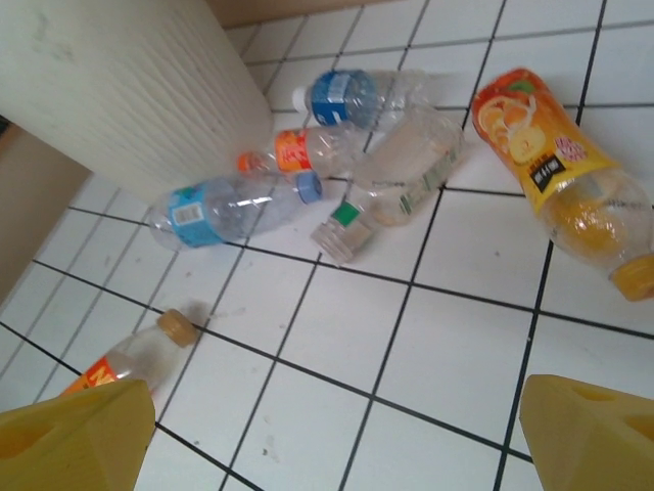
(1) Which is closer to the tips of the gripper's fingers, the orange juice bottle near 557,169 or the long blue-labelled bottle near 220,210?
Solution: orange juice bottle
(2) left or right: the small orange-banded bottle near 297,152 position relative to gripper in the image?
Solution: left
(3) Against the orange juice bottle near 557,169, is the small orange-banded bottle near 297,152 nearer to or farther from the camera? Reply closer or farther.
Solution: farther
